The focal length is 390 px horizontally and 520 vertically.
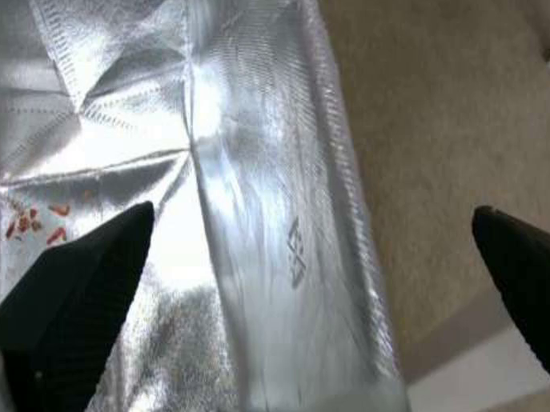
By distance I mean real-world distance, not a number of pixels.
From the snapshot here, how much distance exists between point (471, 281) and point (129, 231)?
0.394 metres

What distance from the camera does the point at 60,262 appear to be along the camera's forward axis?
0.275 ft

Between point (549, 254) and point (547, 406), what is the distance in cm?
43.3

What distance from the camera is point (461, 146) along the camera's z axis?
47.7cm

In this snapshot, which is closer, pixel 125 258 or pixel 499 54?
pixel 125 258

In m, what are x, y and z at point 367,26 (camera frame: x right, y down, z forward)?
(0.129, -0.189, 0.539)

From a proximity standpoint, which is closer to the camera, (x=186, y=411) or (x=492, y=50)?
(x=186, y=411)

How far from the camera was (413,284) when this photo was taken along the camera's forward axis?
0.389m

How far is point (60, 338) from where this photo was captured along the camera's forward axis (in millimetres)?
70

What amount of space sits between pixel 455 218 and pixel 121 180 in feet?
1.165

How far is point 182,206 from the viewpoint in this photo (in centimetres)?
37.0

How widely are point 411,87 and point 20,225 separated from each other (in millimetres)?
452

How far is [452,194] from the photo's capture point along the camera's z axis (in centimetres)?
44.4

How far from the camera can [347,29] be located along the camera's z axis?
1.730ft

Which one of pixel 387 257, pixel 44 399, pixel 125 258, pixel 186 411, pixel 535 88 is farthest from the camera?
pixel 535 88

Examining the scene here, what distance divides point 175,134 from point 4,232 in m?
0.160

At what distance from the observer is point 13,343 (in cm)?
6.5

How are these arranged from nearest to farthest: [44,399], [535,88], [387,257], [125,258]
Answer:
[44,399]
[125,258]
[387,257]
[535,88]

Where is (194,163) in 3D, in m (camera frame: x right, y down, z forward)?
(-0.079, -0.031, 0.381)

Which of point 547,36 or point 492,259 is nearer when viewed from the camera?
point 492,259

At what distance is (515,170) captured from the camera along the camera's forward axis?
1.563 feet

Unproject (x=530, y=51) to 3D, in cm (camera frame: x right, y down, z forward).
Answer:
(39.4, -17.9, 58.8)
